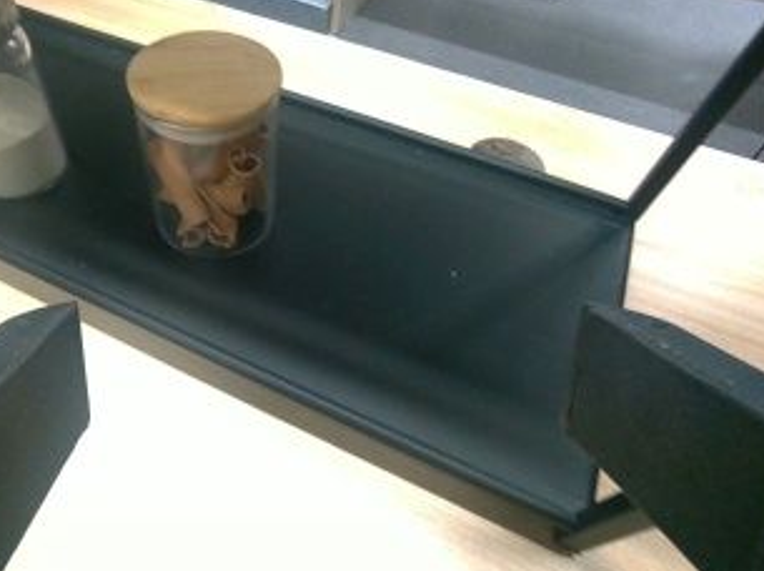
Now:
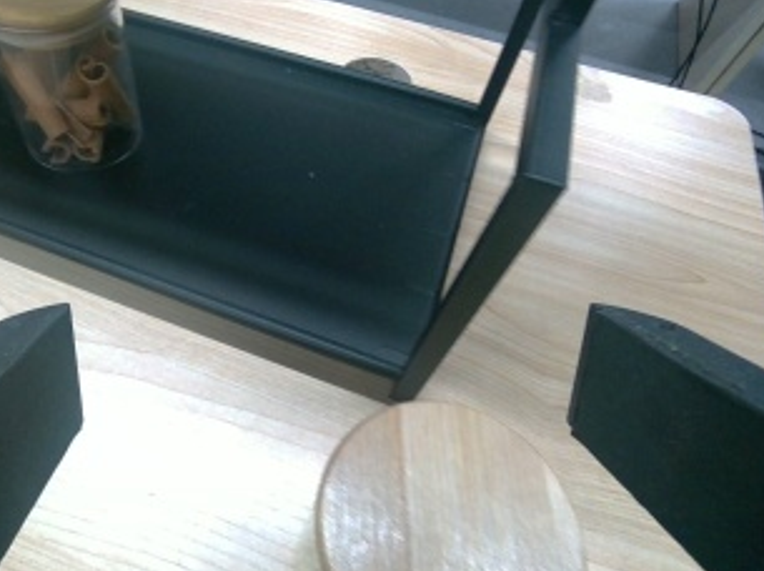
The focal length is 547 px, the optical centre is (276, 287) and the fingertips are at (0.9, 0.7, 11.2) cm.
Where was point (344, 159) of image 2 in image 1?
[485, 256]
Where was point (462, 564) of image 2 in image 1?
out of view
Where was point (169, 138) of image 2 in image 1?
[300, 223]
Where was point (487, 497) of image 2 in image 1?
out of view
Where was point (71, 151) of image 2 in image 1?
[205, 236]
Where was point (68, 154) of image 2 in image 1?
[202, 238]
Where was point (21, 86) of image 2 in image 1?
[165, 170]
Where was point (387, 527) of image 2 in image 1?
out of view
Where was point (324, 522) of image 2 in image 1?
out of view
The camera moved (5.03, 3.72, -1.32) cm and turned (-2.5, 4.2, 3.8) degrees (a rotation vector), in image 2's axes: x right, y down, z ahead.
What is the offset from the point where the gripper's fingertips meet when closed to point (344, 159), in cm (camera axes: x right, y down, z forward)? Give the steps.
In image 1: (485, 256)
Lens distortion: small
Corrected for the turn = (485, 256) rotated by (2.5, -4.2, -3.8) degrees = (438, 221)
Shift in x = 438 - 344 = 94 px
Pixels from centre = 438 - 276 = 162 px
Depth = (focal length · move right - pixels from centre · move ahead) / shift = (547 · 5.03 - 162 · (-1.32)) / 94 = (2751.41 - (-213.84)) / 94 = 2965.25 / 94 = 31.5 cm
Right of the camera = (x - centre x) · depth / focal length = (344 - 276) · 31.5 / 547 = 3.9 cm
Down from the camera = (y - centre y) · depth / focal length = (159 - 287) · 31.5 / 547 = -7.4 cm
Offset = (right, down, depth) - fingertips = (3.9, -7.4, 31.5) - (0.9, 0.7, 11.2) = (3.0, -8.1, 20.3) cm
Between the fingers? no
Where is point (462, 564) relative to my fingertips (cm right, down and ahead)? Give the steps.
In image 1: out of view, so can't triangulate
Estimated depth ≈ 13.1 cm
Right of the camera = (x - centre x) · depth / focal length = (462 - 276) · 13.1 / 547 = 4.5 cm
Down from the camera = (y - centre y) · depth / focal length = (564 - 287) · 13.1 / 547 = 6.6 cm
Offset = (right, down, depth) - fingertips = (4.5, 6.6, 13.1) - (0.9, 0.7, 11.2) = (3.6, 5.9, 1.9) cm
Between the fingers? no
